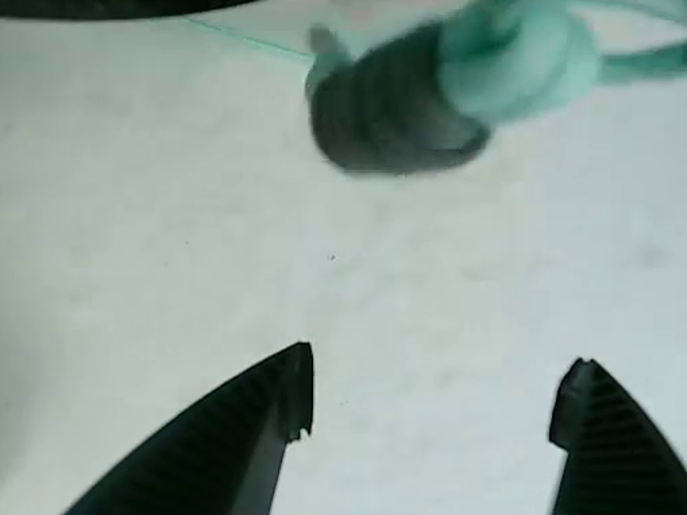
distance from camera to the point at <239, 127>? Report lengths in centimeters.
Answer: 25.2 centimeters
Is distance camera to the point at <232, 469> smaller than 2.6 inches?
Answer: no
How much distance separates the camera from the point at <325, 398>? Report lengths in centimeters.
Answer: 28.4 centimeters
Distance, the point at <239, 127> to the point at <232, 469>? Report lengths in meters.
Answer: 0.182 meters
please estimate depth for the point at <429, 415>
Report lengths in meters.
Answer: 0.303 meters
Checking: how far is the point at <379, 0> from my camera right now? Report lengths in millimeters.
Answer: 262 millimeters
